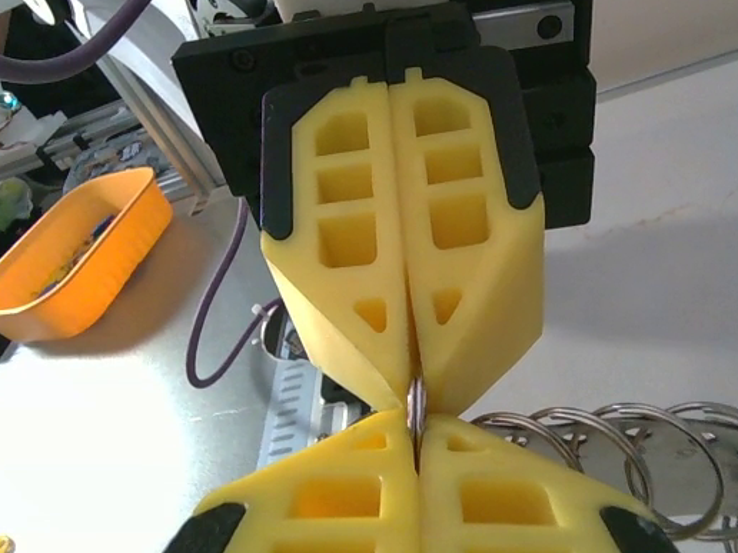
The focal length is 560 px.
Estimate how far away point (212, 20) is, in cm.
25.5
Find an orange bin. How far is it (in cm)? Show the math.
Position in the image: (67, 319)
Edge pixels: (3, 334), (155, 183)
Size in pixels = √((155 − 3)² + (334 − 183)²) = 214 px
Physical size ≈ 23.0 cm
Distance from the camera = focal length × physical size / size in pixels = 560 × 23.0 / 214 = 60.2 cm
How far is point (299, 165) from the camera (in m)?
0.11
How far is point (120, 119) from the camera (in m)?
1.07
